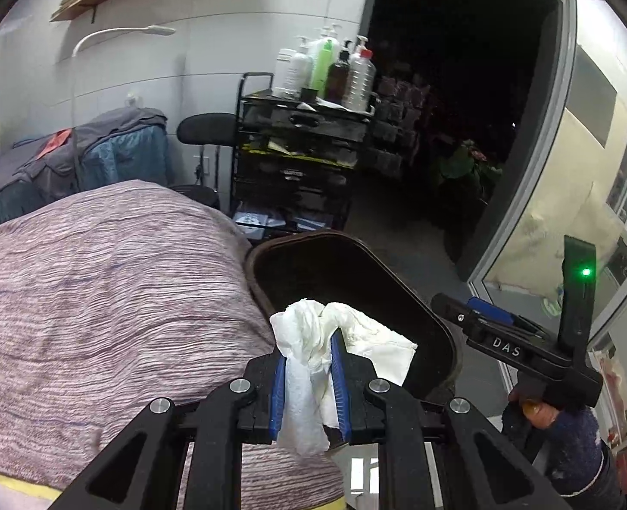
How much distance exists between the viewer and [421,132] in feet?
8.325

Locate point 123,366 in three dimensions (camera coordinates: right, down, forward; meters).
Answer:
(-0.160, 0.091, 0.165)

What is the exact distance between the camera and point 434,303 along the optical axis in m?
0.211

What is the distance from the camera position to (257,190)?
73.2cm

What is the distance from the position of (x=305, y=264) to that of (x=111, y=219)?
30.6cm

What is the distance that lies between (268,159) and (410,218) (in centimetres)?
176.8

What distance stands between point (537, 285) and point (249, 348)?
2.020m

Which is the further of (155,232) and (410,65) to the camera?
(410,65)

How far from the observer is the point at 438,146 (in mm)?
2695

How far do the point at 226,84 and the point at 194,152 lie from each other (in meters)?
0.363

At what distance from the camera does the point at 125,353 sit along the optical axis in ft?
0.571

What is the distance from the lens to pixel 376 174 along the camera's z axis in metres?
2.757

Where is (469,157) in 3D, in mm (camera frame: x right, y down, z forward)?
(1182, -754, 1667)

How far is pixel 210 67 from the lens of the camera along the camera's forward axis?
87.1cm

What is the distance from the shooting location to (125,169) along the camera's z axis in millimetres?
700

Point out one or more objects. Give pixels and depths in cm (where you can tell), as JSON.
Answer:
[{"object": "mauve striped cover", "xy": [95, 303], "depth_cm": 19.7}, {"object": "glass door", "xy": [569, 174]}, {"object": "black mesh drawer cart", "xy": [302, 161]}, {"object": "crumpled white paper towel", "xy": [306, 390], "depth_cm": 9.5}, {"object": "dark brown trash bin", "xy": [356, 239]}]

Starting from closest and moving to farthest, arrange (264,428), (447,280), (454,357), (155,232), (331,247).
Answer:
(264,428) → (155,232) → (454,357) → (331,247) → (447,280)

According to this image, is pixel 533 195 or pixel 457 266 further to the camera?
pixel 457 266
